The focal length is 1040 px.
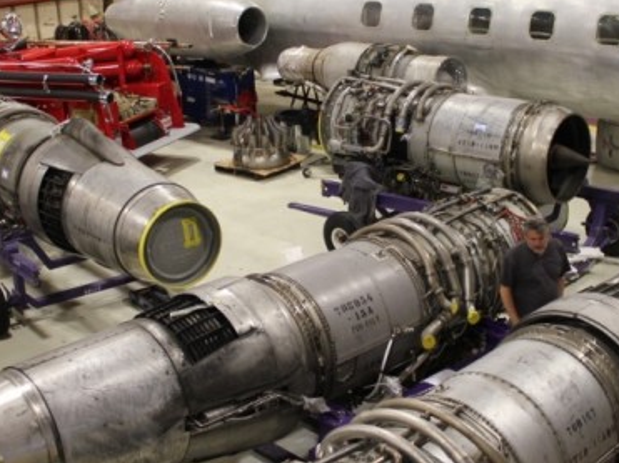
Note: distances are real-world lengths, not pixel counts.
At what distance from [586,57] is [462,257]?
21.6ft

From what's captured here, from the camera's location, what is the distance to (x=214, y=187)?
15.7 meters

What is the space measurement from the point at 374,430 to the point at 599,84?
9574mm

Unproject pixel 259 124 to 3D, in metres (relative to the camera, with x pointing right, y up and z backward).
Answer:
(-0.79, 1.71, -16.47)

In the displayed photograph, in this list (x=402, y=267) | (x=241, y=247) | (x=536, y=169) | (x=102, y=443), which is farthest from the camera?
(x=241, y=247)

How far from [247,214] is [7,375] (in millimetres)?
7871

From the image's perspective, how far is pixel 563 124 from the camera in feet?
37.2

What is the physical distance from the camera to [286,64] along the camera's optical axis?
52.8ft

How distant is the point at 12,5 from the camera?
25278 millimetres

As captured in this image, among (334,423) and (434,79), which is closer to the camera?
(334,423)

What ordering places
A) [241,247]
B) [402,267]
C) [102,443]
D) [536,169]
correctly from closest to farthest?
1. [102,443]
2. [402,267]
3. [536,169]
4. [241,247]

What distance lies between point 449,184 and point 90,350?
605 cm

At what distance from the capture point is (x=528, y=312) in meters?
8.20

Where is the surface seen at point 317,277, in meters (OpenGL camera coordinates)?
(0.06, -0.34, -7.73)

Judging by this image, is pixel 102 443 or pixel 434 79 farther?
pixel 434 79

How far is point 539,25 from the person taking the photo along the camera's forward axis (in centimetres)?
1436

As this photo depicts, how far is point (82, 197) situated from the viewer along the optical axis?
10227 millimetres

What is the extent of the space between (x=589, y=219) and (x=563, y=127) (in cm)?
121

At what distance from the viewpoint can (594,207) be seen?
39.1 feet

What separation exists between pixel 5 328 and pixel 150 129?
20.7ft

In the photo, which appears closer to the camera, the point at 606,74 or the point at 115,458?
the point at 115,458

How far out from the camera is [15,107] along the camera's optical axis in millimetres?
12035

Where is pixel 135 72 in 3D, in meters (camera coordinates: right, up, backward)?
(-2.74, 2.52, -16.48)
